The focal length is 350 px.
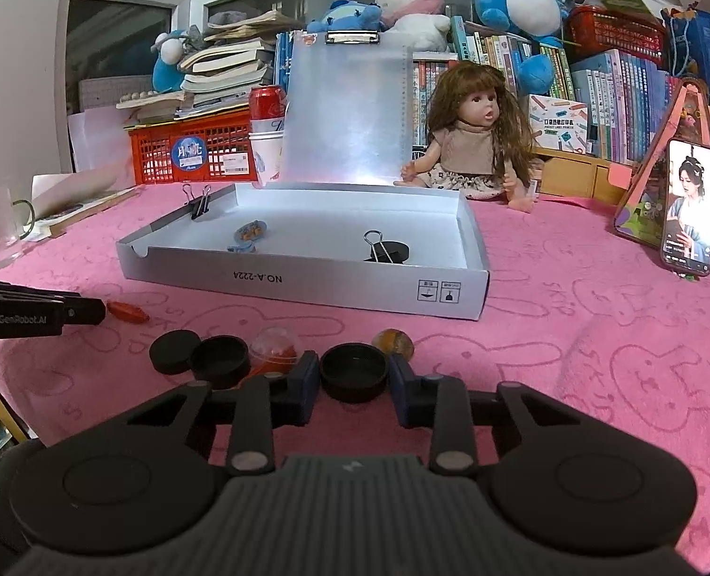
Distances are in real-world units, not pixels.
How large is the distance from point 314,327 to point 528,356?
0.134 m

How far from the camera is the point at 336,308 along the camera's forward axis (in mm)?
235

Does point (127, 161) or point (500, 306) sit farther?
point (127, 161)

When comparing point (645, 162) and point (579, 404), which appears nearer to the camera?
point (579, 404)

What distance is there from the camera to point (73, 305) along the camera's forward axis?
0.168 meters

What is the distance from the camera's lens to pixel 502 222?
1.370 ft

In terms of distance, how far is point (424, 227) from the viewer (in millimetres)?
373

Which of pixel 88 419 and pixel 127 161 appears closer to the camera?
pixel 88 419

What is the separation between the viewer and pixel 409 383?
0.332 ft

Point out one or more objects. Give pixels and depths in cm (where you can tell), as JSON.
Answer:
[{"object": "doll", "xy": [470, 146], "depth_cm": 49.8}, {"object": "upright clipboard", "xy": [348, 113], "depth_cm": 55.7}, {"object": "clear-domed orange capsule", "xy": [276, 350]}, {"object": "stand", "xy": [646, 204], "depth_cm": 34.7}, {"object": "white shallow box", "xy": [310, 284], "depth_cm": 23.2}, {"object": "black round cap", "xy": [355, 369], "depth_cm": 16.0}]

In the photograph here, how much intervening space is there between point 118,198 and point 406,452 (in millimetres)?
678

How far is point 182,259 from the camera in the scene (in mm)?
245

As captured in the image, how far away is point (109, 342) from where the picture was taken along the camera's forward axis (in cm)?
19.5

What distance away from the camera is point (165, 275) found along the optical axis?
25.8 cm

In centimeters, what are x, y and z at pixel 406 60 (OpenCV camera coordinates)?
(9.3, -40.7, 53.1)

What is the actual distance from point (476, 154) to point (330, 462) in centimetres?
54.0

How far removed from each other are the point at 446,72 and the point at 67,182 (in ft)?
2.222

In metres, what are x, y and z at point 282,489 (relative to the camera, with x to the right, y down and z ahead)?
(-0.012, 0.033, 0.050)
